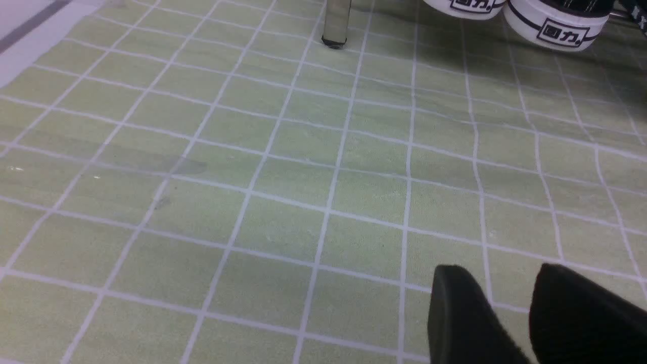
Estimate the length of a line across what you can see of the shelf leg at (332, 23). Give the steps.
Real size: about 2.1 cm
Opposite edges: (323, 22), (348, 25)
Size in pixels = sqrt((348 - 323)^2 + (25 - 22)^2) = 25 px
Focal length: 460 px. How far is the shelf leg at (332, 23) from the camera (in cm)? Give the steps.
Distance from the camera = focal length * real size / size in pixels = 460 * 2.1 / 25 = 38.6 cm
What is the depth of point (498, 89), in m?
0.399
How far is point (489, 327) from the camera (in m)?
0.089
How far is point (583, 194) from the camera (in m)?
0.319
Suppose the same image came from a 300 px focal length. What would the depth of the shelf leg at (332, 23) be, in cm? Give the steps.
Distance from the camera = focal length * real size / size in pixels = 300 * 2.1 / 25 = 25.2 cm
